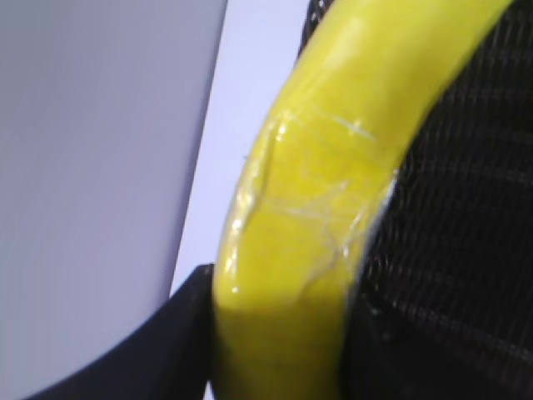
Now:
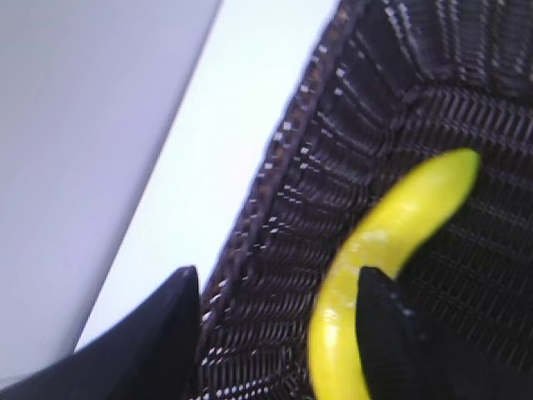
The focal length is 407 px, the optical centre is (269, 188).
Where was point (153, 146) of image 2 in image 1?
[189, 173]
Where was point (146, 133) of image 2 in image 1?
[179, 162]
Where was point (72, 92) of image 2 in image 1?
[98, 137]
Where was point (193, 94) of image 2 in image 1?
[214, 111]
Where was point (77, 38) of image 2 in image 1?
[91, 84]
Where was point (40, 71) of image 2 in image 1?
[62, 124]
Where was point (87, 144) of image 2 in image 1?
[124, 185]
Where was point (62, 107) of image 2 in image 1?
[91, 154]
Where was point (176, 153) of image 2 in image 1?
[209, 174]
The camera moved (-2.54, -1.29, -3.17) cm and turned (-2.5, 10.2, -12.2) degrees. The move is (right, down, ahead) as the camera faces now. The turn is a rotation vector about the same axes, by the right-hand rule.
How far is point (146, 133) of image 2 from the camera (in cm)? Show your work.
Same point in image 1: (179, 162)
Lens distortion: small
With the camera's turn undone = (179, 162) rotated by (2.5, -10.2, 12.2) degrees = (109, 115)
Disparity in x = 109 − 146 = -37 px
Pixels from centre = 109 − 269 = -160 px
Depth = (focal length × move right − pixels from centre × move ahead) ÷ disparity = (407 × (-2.54) − (-160) × (-3.17)) ÷ (-37) = (-1033.78 − 507.2) ÷ (-37) = -1540.98 ÷ (-37) = 41.6 cm
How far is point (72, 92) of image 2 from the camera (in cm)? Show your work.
Same point in image 1: (98, 137)
Lens distortion: small
With the camera's turn undone = (98, 137) rotated by (2.5, -10.2, 12.2) degrees = (22, 66)
Disparity in x = 22 − 72 = -50 px
Pixels from centre = 22 − 269 = -247 px
Depth = (focal length × move right − pixels from centre × move ahead) ÷ disparity = (407 × (-2.54) − (-247) × (-3.17)) ÷ (-50) = (-1033.78 − 782.99) ÷ (-50) = -1816.77 ÷ (-50) = 36.3 cm
